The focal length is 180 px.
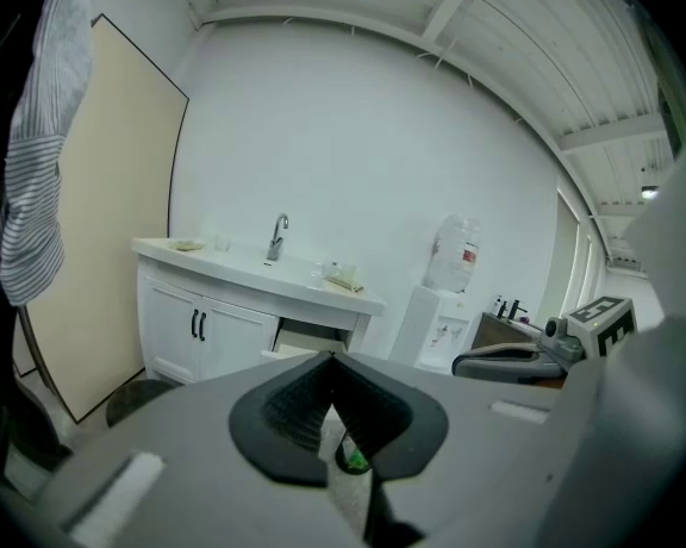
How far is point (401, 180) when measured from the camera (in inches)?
40.29

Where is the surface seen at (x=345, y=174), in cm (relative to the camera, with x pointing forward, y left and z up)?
(96.7, -2.3, 58.2)

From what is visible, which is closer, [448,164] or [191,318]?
[191,318]

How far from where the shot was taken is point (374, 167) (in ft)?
3.22

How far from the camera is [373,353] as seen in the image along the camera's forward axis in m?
1.21

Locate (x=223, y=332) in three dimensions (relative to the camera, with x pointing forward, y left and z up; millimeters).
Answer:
(579, 447, -227)

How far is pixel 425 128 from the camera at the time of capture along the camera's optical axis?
980 millimetres

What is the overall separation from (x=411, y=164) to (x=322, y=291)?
1.01 metres

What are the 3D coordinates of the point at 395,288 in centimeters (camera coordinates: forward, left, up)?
(115.0, -34.4, -9.7)

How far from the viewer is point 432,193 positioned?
1.07 m

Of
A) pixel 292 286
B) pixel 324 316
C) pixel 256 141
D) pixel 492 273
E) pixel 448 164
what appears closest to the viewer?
pixel 292 286

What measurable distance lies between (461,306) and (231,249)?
1.35 m

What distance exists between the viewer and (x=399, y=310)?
3.874ft

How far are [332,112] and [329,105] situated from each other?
6.1 centimetres

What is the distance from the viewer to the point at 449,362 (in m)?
0.99

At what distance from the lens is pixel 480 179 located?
1.11 m

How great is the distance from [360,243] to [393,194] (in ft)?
1.22

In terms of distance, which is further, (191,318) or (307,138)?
(307,138)

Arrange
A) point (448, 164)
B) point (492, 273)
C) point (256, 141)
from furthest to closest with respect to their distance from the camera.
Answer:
point (492, 273), point (448, 164), point (256, 141)

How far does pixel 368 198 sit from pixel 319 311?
29.11 inches

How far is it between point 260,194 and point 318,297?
0.75 metres

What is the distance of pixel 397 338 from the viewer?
1.20m

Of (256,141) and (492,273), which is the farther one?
(492,273)
